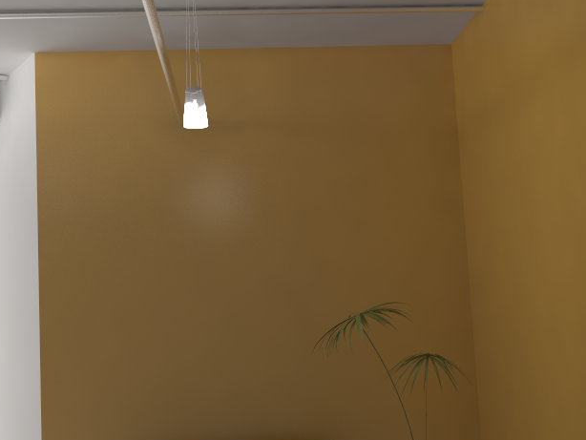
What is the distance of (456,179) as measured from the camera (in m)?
8.25

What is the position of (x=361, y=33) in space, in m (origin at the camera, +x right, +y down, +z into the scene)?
(0.65, -1.76, 7.97)

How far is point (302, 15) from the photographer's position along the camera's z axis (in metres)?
7.41

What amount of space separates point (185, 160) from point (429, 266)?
254 cm

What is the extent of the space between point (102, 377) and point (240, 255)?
1671 mm

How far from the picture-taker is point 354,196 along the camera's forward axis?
8.16 meters

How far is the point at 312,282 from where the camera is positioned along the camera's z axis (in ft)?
26.4

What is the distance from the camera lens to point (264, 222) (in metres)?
8.08

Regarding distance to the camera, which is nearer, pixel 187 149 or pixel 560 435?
pixel 560 435

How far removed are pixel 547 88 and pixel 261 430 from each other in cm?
407

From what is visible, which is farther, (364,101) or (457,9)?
(364,101)

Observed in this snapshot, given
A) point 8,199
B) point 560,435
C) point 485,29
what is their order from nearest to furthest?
1. point 560,435
2. point 485,29
3. point 8,199

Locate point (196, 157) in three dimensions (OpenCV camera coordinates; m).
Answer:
(-0.92, -0.60, 8.11)

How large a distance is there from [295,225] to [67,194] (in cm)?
214

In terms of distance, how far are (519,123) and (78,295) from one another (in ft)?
13.9

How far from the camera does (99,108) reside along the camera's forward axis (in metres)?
8.10

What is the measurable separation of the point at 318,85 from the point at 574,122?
3.28 m

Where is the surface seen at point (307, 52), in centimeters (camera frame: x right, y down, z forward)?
(15, -165, 829)

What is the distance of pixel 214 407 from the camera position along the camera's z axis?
7.86m

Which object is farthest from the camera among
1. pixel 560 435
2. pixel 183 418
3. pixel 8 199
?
pixel 8 199

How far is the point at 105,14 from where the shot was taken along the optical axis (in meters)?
7.06

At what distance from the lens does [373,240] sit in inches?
320

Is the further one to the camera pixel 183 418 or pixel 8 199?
pixel 8 199
